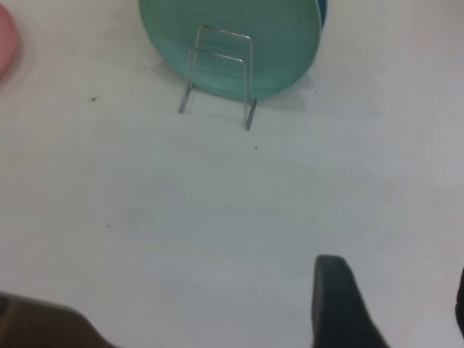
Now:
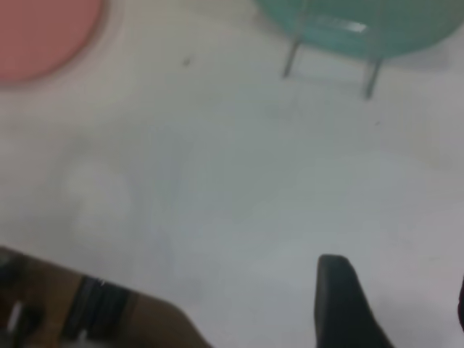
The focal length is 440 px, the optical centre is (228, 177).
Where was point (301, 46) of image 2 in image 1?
[193, 90]
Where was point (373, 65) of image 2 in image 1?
[250, 105]
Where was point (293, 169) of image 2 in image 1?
[189, 181]
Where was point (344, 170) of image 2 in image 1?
[232, 180]
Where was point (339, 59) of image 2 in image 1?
[224, 101]
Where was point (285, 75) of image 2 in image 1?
[180, 111]
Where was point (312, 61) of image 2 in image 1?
[202, 101]
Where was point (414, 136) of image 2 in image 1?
[284, 155]
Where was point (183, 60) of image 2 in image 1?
[90, 98]
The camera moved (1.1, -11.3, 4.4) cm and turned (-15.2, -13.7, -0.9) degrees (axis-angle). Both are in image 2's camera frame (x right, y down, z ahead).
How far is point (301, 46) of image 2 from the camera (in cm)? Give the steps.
Match in image 1: (193, 90)
Lens distortion: small
With the camera's turn undone = (193, 90) rotated by (15.2, 13.7, 0.9) degrees = (304, -43)
Shift in y = -43 - 46 = -89 px
Pixels from centre = -43 - 177 = -220 px
Depth = (focal length * move down - pixels from centre * move ahead) / shift = (440 * (-11.3) - (-220) * 4.4) / (-89) = (-4972 - (-968)) / (-89) = -4004 / (-89) = 45.0 cm
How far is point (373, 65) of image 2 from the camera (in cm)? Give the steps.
Match in image 1: (250, 105)
Lens distortion: small
With the camera's turn undone = (250, 105) rotated by (15.2, 13.7, 0.9) degrees = (369, -29)
Shift in y = -29 - 65 = -94 px
Pixels from centre = -29 - 177 = -206 px
Depth = (focal length * move down - pixels from centre * move ahead) / shift = (440 * (-11.3) - (-206) * 4.4) / (-94) = (-4972 - (-906.4)) / (-94) = -4065.6 / (-94) = 43.3 cm
